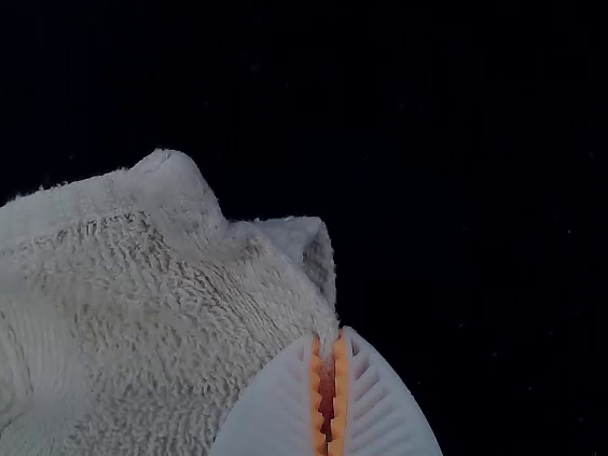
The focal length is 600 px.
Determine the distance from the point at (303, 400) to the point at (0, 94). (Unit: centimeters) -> 18
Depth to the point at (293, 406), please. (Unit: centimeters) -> 11
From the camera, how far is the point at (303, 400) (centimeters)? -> 11
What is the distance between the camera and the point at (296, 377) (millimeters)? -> 113
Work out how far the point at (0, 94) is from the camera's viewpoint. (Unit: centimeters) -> 20
